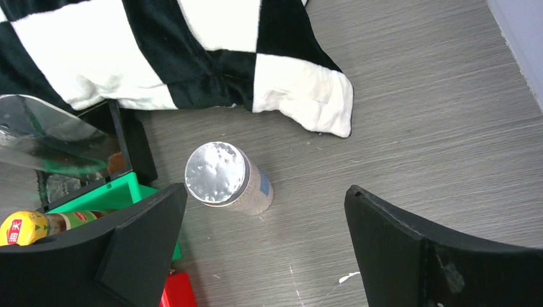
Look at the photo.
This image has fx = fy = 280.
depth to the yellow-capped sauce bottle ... 0.210 m
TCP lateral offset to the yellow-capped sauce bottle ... Left: 0.181 m
